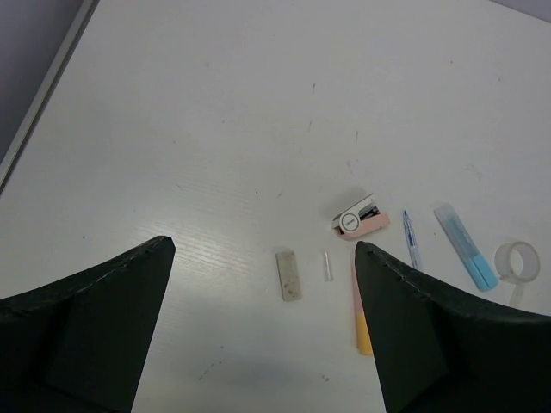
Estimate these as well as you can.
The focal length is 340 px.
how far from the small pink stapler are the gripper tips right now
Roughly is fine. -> 269 mm, roughly.
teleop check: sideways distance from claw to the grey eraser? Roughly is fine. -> 23 mm right or so.
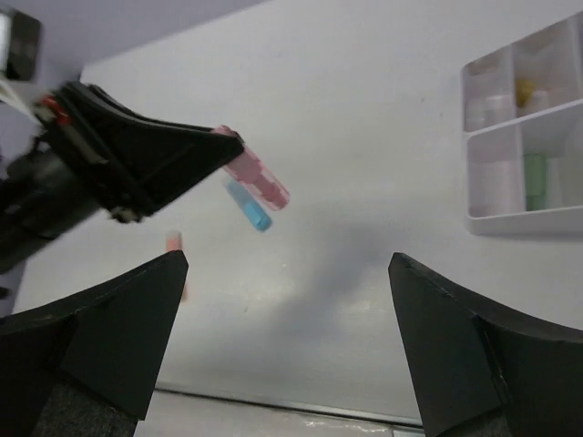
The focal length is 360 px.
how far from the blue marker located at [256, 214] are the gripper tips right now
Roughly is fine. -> 383 mm, roughly.
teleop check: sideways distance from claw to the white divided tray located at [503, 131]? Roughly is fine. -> 210 mm right or so.
